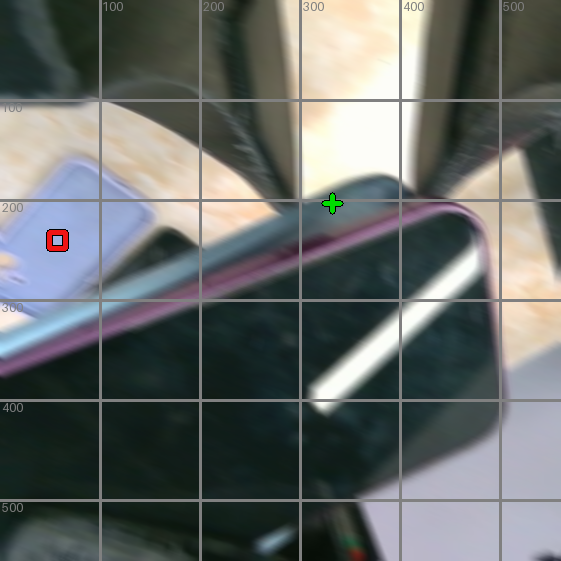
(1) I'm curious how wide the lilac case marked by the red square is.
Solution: 3.1 in
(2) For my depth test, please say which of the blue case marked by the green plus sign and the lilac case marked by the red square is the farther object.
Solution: the lilac case
